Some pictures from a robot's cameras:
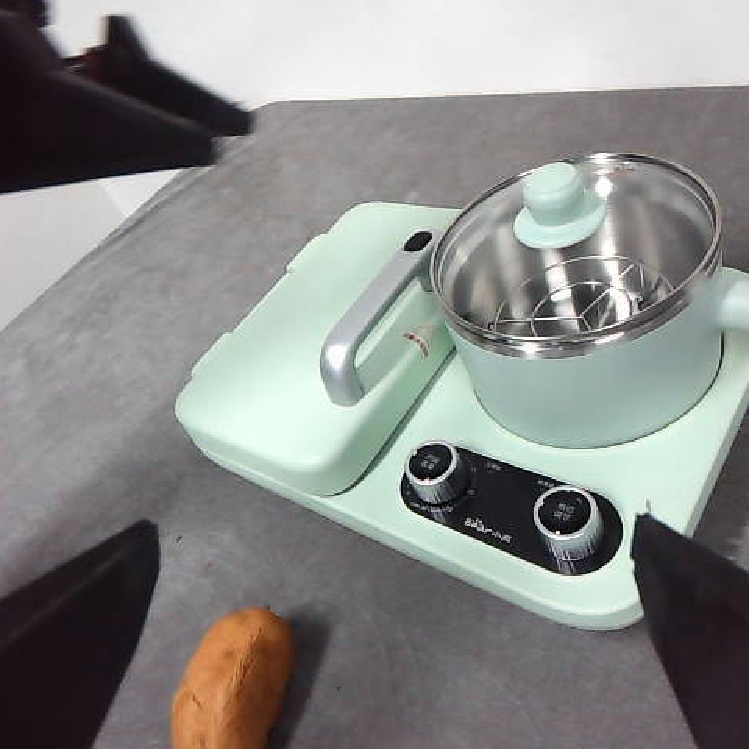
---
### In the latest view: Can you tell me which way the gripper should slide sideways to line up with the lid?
right

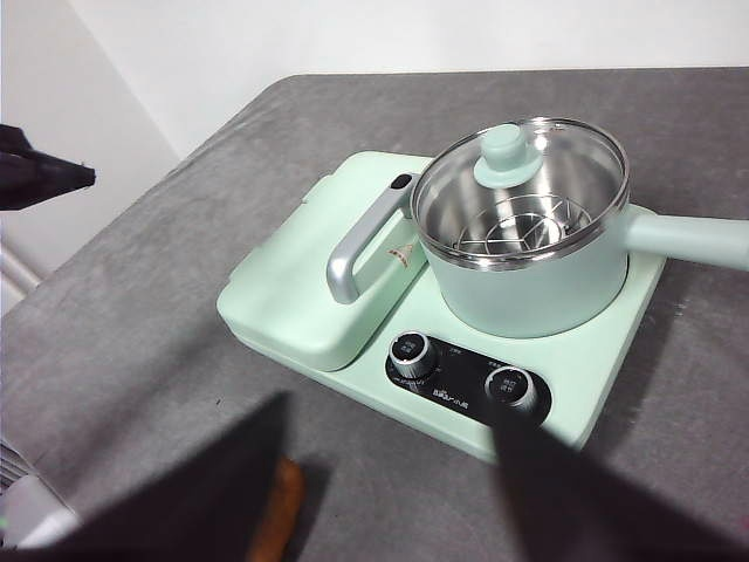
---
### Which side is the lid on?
right

